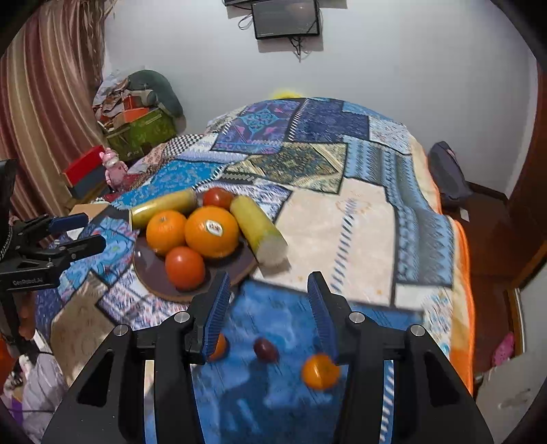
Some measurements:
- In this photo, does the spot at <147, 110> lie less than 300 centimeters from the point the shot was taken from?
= yep
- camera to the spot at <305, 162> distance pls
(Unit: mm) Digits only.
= 459
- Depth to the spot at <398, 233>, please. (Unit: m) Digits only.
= 0.227
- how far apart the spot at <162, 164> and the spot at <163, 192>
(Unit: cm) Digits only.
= 66.6
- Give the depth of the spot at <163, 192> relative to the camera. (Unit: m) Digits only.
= 0.387
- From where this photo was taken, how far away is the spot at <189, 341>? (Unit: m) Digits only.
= 0.064
